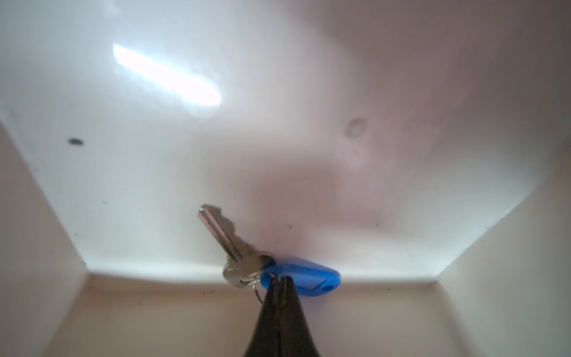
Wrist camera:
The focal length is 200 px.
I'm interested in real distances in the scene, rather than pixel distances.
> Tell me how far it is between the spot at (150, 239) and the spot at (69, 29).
78 millimeters
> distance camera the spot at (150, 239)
96 millimeters
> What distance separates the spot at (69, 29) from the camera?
58 millimeters
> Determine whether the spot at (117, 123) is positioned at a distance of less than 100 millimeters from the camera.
yes
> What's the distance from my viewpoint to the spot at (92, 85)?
65 millimeters
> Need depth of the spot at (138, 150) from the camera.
76 millimeters
